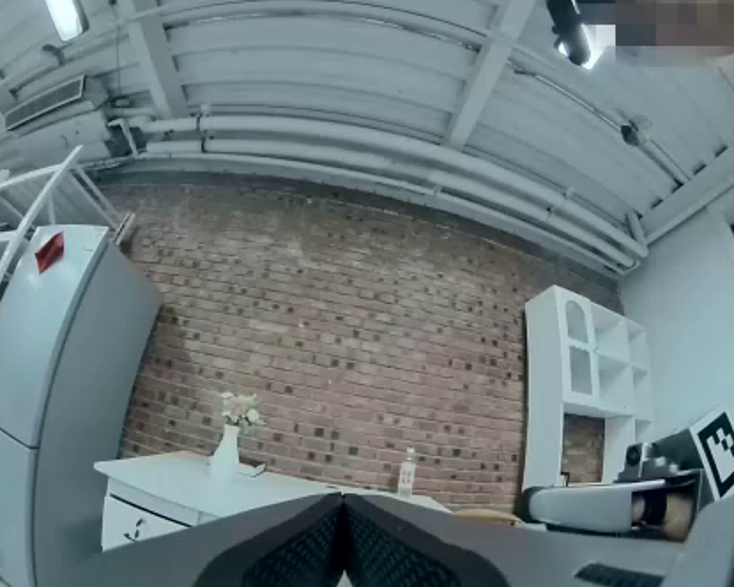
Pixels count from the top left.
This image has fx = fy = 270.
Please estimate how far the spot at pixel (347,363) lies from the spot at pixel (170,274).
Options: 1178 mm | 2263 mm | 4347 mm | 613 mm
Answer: 1178 mm
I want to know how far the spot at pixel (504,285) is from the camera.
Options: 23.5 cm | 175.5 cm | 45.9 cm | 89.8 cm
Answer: 175.5 cm
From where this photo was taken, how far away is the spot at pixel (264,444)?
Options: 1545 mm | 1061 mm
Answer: 1061 mm
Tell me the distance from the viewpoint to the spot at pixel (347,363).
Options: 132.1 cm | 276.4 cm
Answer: 132.1 cm
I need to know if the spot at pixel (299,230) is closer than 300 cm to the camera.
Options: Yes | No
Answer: Yes
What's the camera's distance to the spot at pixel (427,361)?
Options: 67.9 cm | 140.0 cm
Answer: 140.0 cm
